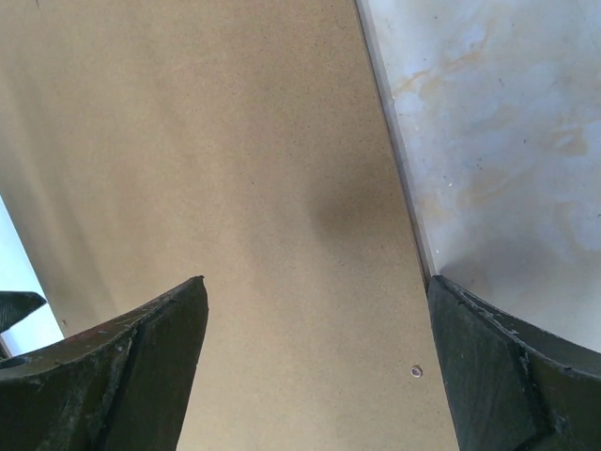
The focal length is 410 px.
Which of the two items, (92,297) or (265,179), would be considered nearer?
(265,179)

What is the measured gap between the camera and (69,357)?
0.08m

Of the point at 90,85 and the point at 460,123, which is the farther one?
the point at 90,85

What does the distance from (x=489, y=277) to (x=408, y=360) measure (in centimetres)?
5.4

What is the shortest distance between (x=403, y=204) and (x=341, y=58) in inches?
2.20

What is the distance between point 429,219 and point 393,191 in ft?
0.05

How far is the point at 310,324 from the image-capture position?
0.630 feet

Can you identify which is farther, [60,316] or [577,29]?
[60,316]

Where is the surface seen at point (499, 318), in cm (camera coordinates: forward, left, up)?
(9.9, -5.0, -2.3)

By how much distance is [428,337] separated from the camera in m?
0.16

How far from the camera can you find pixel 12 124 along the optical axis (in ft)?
0.96

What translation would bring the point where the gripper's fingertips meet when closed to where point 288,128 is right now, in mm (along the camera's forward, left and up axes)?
(16, 11, 61)

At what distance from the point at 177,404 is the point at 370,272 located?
0.277ft

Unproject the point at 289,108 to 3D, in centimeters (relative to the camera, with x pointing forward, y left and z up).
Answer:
(16.1, 0.4, 4.6)

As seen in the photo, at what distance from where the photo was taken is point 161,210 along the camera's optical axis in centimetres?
22.6

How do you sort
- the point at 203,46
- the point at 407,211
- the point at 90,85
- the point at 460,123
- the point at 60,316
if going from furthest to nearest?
1. the point at 60,316
2. the point at 90,85
3. the point at 203,46
4. the point at 407,211
5. the point at 460,123

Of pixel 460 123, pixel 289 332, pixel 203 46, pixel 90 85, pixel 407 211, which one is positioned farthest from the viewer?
pixel 90 85

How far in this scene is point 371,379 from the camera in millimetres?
183

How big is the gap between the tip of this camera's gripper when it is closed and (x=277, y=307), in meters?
0.06

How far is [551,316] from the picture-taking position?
0.13 m

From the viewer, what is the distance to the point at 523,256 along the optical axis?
126mm

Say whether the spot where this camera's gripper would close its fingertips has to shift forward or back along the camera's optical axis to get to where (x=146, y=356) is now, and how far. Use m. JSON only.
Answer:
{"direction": "back", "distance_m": 0.051}

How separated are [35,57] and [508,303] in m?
0.29

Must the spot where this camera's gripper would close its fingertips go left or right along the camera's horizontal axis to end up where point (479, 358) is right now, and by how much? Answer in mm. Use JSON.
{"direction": "right", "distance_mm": 38}

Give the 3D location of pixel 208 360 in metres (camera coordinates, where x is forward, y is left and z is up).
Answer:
(0.248, 0.055, -0.081)

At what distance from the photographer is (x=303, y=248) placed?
179mm

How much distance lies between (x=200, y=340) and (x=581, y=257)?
0.407 feet
